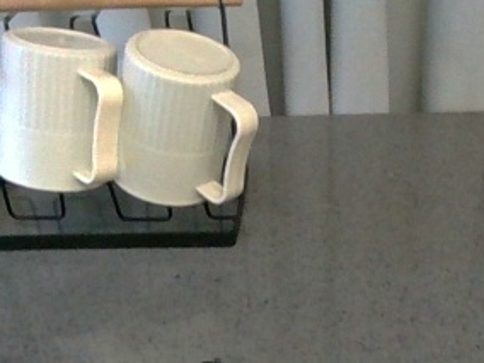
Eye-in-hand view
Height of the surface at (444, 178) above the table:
0.0 cm.
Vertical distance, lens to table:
28.5 cm.
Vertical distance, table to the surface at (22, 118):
11.5 cm.
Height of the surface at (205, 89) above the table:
13.6 cm.
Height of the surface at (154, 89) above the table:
13.8 cm.
